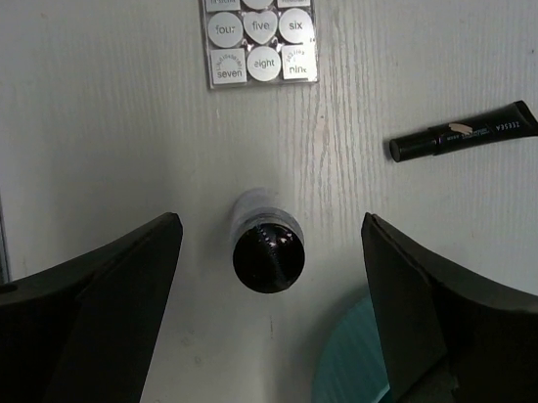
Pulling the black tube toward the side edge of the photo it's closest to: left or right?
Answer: Right.
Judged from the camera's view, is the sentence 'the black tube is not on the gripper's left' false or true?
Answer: True.
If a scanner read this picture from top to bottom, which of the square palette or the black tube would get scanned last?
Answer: The black tube.
